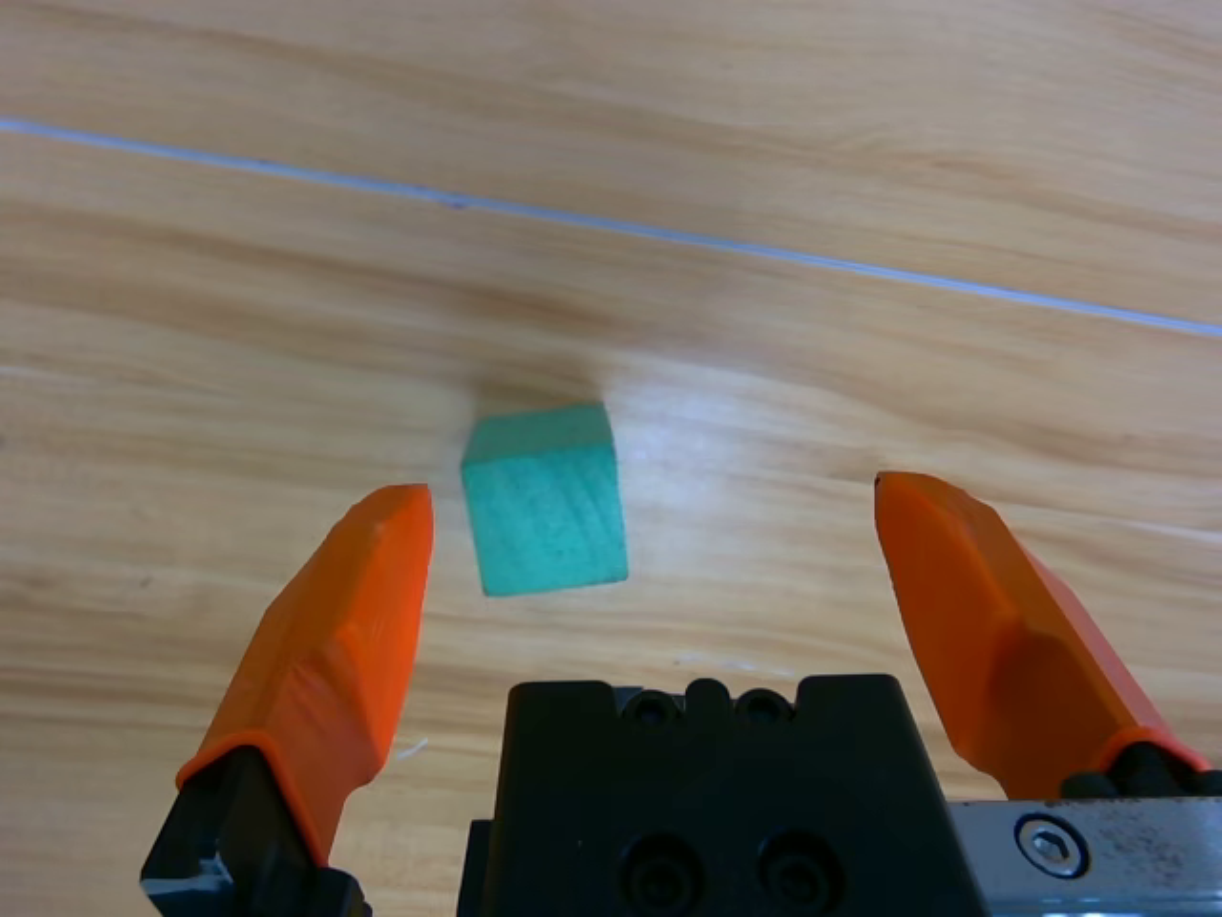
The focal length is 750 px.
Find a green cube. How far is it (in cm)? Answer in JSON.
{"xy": [548, 501], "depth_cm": 19.7}
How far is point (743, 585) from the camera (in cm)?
25.6
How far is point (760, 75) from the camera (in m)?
0.204
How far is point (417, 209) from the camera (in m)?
0.209
